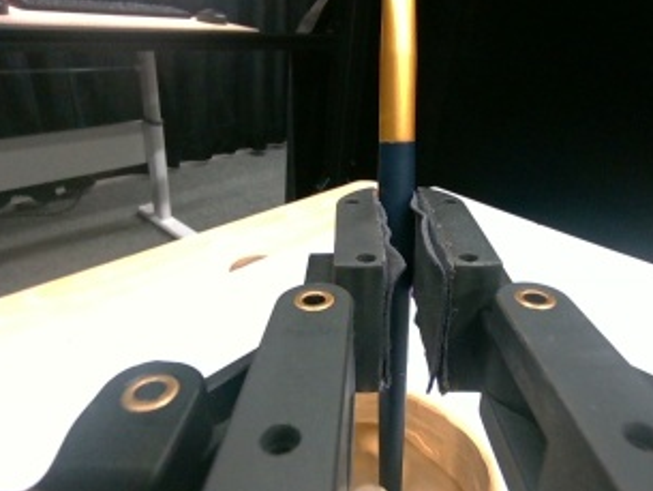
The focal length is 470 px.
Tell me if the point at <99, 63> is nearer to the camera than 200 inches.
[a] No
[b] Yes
[b] Yes
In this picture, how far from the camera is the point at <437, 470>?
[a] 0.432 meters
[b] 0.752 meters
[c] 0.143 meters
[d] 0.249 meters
[c] 0.143 meters
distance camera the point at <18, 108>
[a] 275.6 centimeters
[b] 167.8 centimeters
[b] 167.8 centimeters
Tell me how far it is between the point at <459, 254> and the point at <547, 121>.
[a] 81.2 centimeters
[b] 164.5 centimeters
[a] 81.2 centimeters
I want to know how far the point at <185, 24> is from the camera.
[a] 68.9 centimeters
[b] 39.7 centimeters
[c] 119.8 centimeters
[c] 119.8 centimeters
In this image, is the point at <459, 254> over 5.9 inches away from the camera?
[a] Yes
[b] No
[b] No
